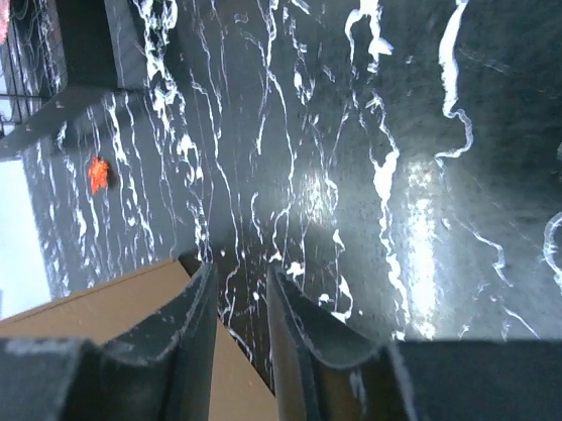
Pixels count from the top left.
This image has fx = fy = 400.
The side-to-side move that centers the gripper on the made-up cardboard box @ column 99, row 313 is 12.1 cm to the left.
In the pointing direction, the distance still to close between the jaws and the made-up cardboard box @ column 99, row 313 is 7.3 cm.
